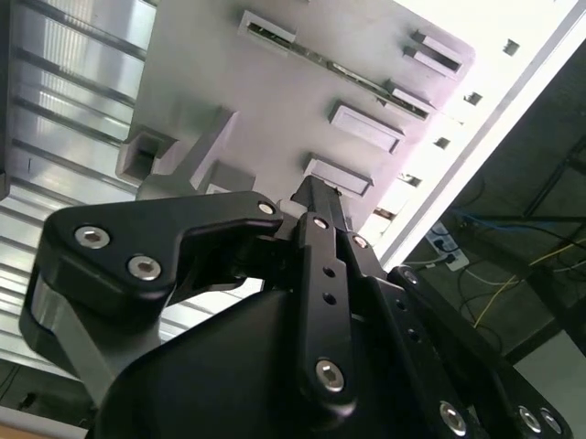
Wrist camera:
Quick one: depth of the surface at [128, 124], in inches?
12 in or so.
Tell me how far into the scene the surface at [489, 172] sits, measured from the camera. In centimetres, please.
Looks like 117 cm.
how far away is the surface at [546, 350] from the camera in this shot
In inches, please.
The surface at [546, 350] sits about 60 in away.
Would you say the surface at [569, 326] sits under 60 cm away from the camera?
no
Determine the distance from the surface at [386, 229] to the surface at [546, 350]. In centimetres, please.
About 165 cm, straight-line.
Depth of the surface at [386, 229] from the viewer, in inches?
Around 14 in.
